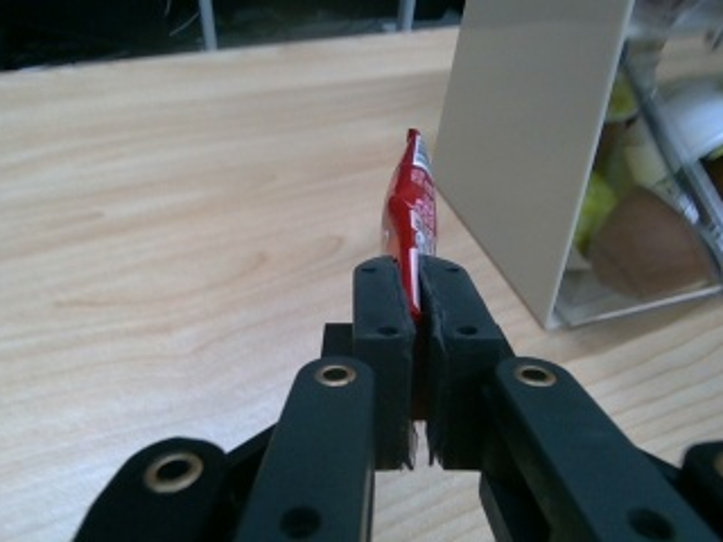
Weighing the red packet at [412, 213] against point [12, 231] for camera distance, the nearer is the red packet at [412, 213].
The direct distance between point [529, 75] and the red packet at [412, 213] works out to 4.8 inches.
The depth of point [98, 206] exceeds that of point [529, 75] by 2.5 inches.
